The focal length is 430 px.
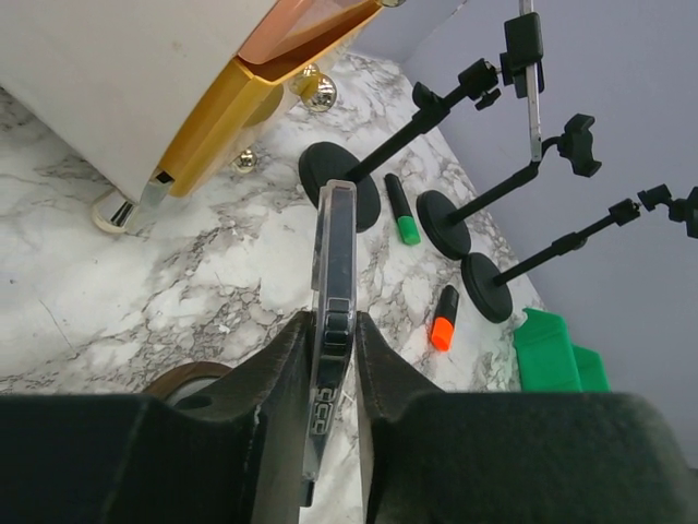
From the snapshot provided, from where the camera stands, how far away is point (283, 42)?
16.2 cm

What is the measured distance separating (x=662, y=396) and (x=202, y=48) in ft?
3.074

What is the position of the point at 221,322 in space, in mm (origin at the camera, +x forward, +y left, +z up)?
(306, 94, -40)

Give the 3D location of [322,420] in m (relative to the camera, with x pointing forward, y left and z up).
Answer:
(0.150, 0.011, -0.054)

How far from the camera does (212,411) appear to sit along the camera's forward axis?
68 millimetres

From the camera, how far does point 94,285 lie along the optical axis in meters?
0.256

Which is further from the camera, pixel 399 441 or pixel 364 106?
pixel 364 106

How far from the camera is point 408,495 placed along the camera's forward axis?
0.043 metres

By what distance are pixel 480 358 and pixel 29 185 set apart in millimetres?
490

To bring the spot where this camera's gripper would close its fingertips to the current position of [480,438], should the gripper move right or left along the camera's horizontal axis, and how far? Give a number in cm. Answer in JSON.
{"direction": "right", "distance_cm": 1.6}

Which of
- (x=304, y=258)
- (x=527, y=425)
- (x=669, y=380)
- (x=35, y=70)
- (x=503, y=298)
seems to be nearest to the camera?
(x=527, y=425)

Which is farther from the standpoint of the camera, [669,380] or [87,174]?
[669,380]

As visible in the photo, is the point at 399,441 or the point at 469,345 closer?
the point at 399,441

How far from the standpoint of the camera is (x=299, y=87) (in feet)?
0.833

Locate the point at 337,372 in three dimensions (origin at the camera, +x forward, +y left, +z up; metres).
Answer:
(0.130, 0.005, -0.032)

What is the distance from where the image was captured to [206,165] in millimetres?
191

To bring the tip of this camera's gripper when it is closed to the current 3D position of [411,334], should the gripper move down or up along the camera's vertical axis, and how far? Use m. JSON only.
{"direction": "down", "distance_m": 0.054}

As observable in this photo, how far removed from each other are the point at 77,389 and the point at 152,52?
0.577 ft

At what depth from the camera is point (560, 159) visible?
762 mm

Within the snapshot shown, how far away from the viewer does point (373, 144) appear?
0.602m

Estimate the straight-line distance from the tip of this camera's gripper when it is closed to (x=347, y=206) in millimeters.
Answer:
40

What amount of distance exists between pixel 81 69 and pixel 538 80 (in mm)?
303

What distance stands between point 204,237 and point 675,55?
2.436ft

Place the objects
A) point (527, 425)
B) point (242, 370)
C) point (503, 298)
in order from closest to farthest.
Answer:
point (527, 425) < point (242, 370) < point (503, 298)

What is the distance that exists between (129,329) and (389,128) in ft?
1.705

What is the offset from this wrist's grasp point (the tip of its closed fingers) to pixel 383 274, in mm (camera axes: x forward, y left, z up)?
(327, -41, 11)

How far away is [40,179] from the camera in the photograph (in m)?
0.261
